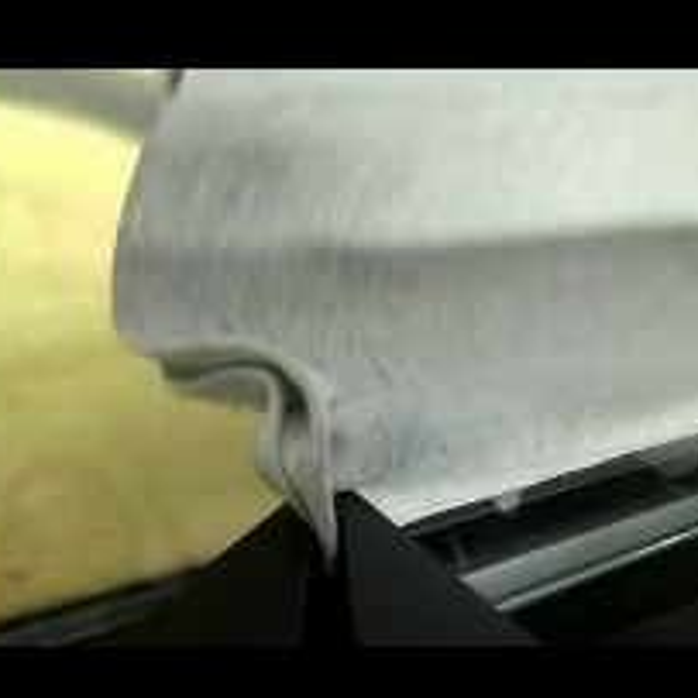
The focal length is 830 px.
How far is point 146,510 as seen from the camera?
0.847 feet

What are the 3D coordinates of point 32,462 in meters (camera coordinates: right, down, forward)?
(-0.087, 0.031, 0.224)

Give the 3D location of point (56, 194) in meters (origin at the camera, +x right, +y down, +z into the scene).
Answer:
(-0.065, -0.035, 0.183)

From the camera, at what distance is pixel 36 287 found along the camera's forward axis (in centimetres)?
19.5

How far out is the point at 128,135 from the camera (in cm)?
18.4

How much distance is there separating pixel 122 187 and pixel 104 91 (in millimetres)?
23

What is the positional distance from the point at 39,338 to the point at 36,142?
5.2 centimetres

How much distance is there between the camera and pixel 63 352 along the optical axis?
0.688 feet

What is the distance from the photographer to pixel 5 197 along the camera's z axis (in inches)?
6.98

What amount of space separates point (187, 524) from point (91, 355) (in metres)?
0.082

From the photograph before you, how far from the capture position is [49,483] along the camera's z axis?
0.231 m

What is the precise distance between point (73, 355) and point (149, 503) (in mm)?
66

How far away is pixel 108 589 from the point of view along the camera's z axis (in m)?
0.270

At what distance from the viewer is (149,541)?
0.267 metres

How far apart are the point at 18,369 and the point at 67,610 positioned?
0.101 m

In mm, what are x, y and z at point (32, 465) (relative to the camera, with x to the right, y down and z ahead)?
(-88, 32, 225)

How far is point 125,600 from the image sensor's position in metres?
0.278

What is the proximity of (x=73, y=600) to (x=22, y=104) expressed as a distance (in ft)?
0.542
